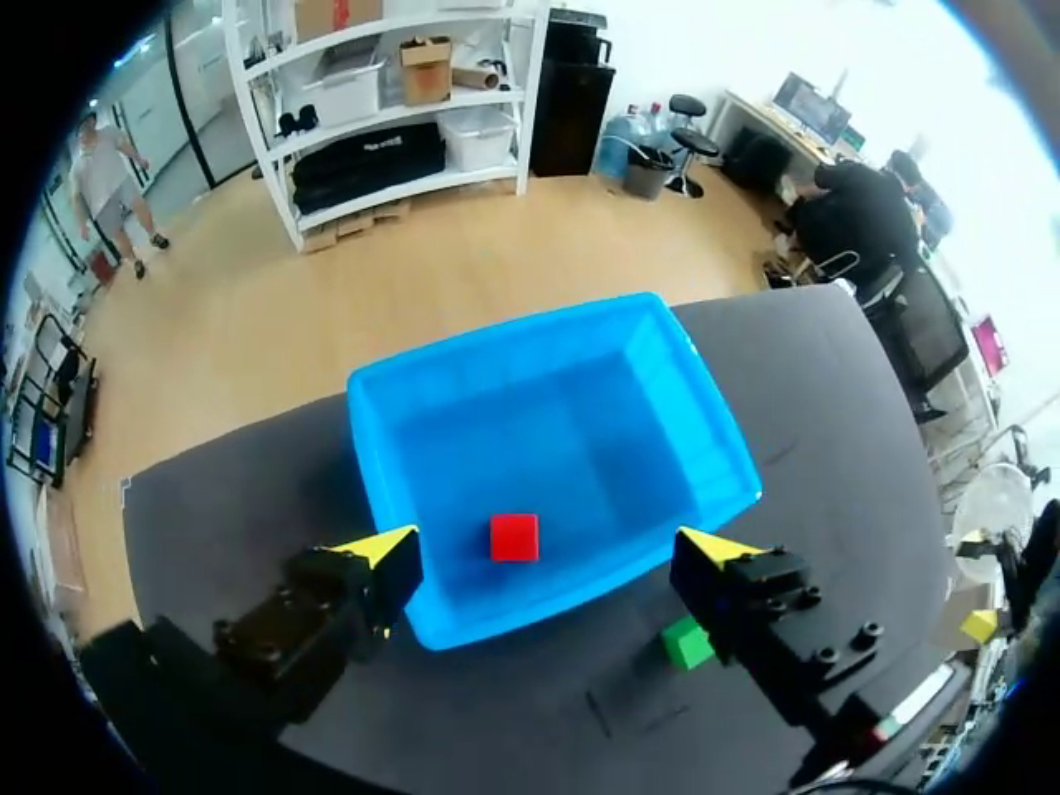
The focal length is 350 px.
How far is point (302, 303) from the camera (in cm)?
108.5
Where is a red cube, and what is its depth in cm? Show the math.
Position in the image: (512, 537)
Edges: (489, 538), (539, 538)
Span in pixels = 539 − 489 = 50 px
Real span ≈ 3.0 cm
Distance = focal length × real span / span in pixels = 350 × 3.0 / 50 = 21.0 cm
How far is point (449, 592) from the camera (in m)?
0.208
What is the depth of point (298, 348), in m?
1.012
